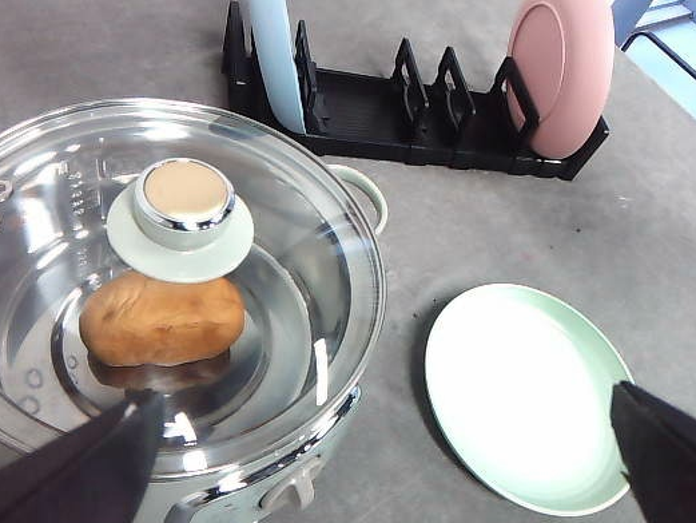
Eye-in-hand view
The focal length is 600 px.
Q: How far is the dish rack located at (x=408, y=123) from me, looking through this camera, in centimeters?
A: 65.7 cm
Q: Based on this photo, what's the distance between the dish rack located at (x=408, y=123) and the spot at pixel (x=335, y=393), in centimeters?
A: 39.9 cm
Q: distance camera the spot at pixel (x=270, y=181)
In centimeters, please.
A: 42.6 cm
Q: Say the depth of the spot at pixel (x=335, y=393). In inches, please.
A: 13.1 in
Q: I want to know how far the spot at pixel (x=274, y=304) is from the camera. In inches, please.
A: 18.3 in
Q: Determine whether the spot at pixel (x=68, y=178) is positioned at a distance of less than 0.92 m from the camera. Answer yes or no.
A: Yes
